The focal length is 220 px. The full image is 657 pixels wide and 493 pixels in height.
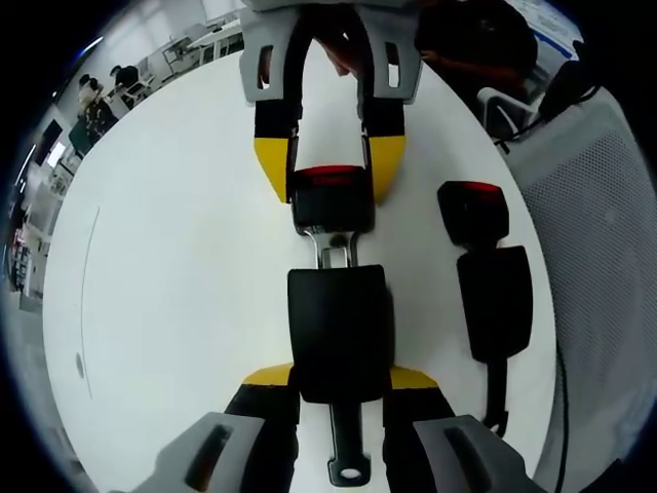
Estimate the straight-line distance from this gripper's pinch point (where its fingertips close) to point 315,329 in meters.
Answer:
0.03

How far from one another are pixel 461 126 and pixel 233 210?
0.836 ft

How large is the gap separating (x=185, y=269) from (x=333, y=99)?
0.743 ft

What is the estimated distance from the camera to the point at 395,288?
14.2 cm

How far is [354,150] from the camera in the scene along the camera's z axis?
172 mm

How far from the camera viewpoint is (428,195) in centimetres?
16.0

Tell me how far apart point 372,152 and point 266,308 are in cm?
11.8

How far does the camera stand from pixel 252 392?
7.1cm

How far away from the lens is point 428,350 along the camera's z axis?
0.13 m

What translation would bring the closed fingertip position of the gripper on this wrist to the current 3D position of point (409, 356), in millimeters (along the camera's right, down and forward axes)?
(45, 7, 13)

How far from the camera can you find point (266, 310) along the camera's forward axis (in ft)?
0.45

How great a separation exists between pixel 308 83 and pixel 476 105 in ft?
1.76

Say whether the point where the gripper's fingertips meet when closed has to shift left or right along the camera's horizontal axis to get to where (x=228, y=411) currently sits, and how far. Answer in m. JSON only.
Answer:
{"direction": "left", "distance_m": 0.043}

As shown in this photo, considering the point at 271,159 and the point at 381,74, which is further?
the point at 271,159

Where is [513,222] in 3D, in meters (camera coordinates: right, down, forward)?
(0.169, -0.035, 0.155)

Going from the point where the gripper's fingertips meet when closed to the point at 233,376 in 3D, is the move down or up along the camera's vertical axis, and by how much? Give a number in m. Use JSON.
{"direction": "down", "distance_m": 0.025}

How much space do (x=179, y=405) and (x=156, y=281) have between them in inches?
4.34

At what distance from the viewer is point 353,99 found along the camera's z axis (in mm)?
195

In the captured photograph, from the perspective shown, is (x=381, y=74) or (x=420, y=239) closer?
(x=381, y=74)

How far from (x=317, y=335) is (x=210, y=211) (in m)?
0.14

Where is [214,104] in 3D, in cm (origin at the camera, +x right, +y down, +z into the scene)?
(-16.9, -21.2, 20.7)

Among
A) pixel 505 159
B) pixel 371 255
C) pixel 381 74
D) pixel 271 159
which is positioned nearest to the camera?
pixel 381 74

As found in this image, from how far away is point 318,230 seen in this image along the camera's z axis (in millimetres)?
135

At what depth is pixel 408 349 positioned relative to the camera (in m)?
0.13

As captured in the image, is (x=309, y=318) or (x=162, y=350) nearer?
(x=309, y=318)

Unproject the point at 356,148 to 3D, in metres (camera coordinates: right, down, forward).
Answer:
(0.017, -0.097, 0.173)

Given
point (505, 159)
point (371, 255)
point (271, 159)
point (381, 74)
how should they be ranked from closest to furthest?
1. point (381, 74)
2. point (271, 159)
3. point (371, 255)
4. point (505, 159)
